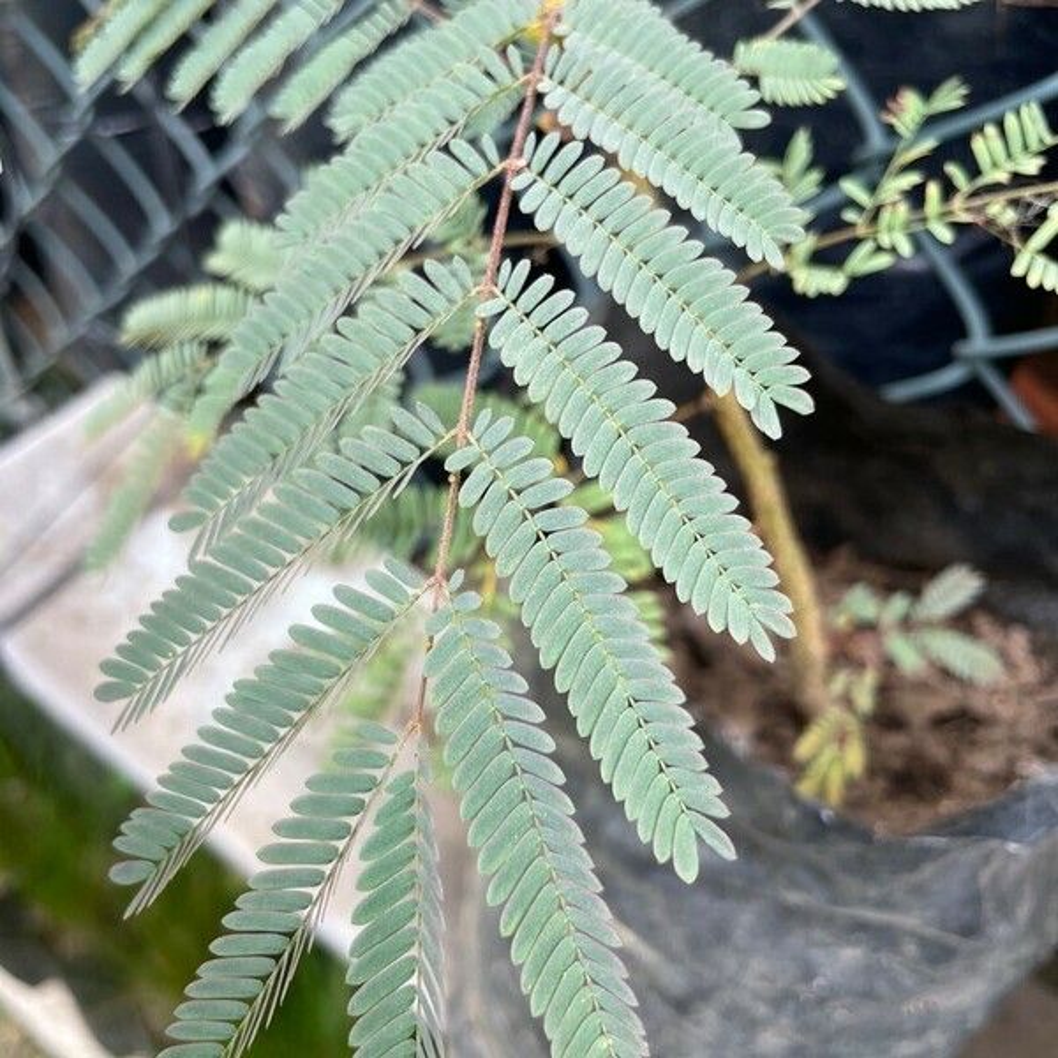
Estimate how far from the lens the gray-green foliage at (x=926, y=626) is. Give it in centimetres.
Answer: 52.7
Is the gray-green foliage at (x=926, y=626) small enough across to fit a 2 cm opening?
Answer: No.
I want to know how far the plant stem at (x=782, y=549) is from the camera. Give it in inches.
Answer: 18.3
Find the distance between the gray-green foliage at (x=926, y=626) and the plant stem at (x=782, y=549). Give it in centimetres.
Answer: 8.6
